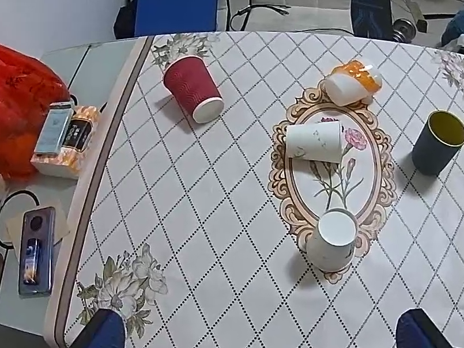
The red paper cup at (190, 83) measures 7.4 cm across.
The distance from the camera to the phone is 53.3 cm.
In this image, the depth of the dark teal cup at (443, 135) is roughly 53.5 cm.
